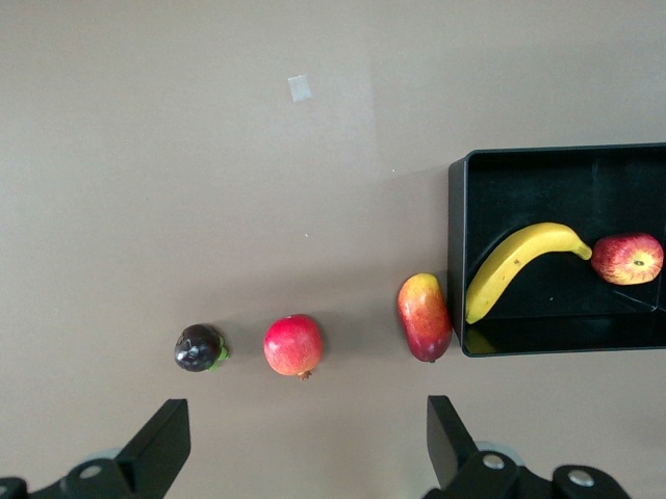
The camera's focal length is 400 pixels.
As far as I can tell, point (558, 293) is 57.1 centimetres from the camera.
Point (566, 411) appears at a camera distance of 60.5 centimetres.
Point (631, 310) is at a depth of 57.5 centimetres.
The range from the camera to point (293, 338) is 51.7 centimetres.
Checking point (21, 362) against point (264, 80), the farther from the camera turns out to be point (21, 362).
From the viewpoint of this photo, point (34, 308) is 57.1 centimetres away.
